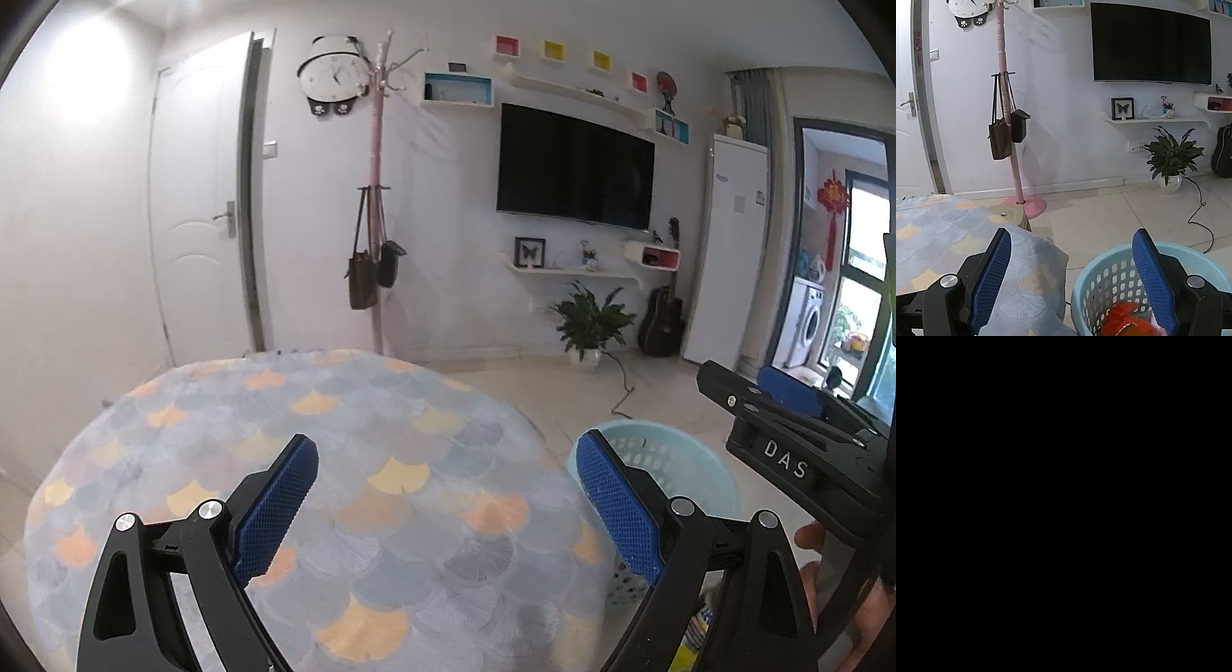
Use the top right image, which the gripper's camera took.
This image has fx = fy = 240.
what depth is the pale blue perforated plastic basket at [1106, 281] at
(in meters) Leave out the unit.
0.40

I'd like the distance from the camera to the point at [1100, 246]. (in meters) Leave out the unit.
1.36

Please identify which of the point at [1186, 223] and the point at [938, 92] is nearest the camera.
point at [1186, 223]

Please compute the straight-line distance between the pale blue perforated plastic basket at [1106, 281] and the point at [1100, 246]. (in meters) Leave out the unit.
0.99

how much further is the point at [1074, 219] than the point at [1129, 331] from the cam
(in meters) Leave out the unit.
1.34

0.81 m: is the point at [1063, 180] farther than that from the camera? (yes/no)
yes

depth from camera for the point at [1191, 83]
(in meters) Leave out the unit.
1.72

